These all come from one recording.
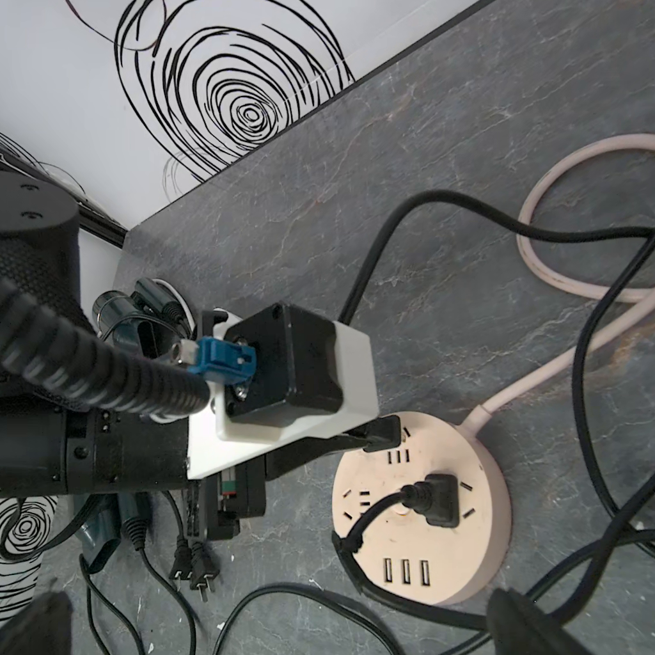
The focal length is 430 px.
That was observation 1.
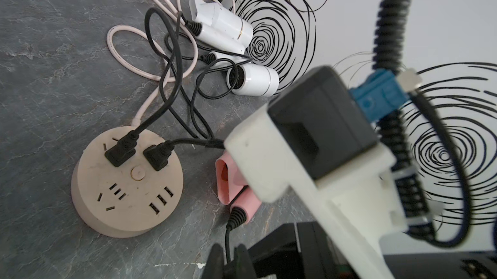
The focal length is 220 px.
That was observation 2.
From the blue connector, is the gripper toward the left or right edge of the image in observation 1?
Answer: Right
